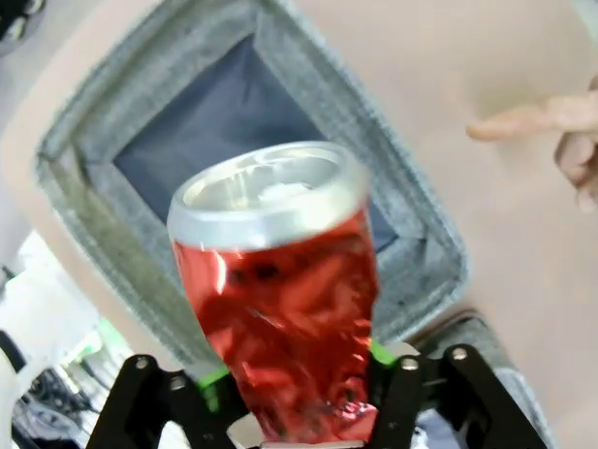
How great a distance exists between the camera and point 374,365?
0.106 meters

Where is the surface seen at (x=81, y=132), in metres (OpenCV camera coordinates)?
(-0.184, -0.080, 0.257)

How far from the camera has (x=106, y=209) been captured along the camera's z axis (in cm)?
28.7

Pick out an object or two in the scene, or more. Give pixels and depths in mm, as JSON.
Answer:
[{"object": "crushed red can", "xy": [280, 295], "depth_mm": 80}]

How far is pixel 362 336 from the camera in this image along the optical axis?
94mm

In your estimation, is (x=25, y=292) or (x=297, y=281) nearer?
(x=297, y=281)

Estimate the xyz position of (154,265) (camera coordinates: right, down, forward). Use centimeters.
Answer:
(-12.9, 3.6, 29.9)

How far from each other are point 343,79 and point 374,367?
0.158 metres

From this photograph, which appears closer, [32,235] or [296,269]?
[296,269]

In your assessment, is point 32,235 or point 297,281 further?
point 32,235

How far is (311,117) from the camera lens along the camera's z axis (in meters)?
0.273

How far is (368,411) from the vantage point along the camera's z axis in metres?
0.104

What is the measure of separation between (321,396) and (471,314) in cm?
27.7

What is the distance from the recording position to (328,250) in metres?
0.078

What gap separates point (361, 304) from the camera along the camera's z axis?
3.51 inches

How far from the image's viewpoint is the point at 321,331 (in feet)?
0.282

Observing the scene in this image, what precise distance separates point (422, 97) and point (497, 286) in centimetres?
19.3
